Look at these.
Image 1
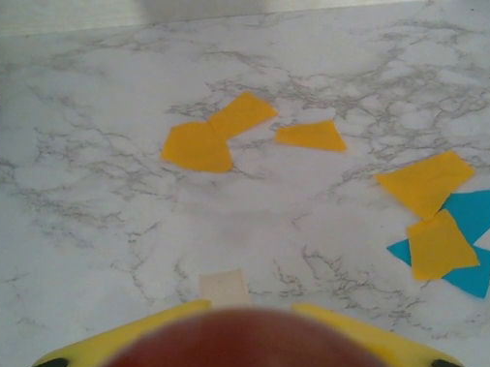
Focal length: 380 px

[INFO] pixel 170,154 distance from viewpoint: 37.6 cm
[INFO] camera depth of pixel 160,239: 32.4 cm
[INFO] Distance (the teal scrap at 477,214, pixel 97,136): 36.3 cm
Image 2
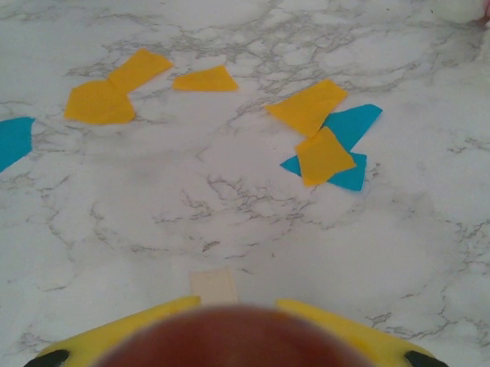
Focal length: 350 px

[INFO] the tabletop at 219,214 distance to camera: 28.7 cm
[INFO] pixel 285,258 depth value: 26.7 cm
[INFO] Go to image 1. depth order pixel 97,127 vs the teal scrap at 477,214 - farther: Pixel 97,127
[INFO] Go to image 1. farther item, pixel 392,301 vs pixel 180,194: Pixel 180,194
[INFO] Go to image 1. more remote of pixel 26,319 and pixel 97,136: Pixel 97,136
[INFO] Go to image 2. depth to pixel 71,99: 35.9 cm
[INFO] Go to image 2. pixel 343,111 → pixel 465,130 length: 10.8 cm
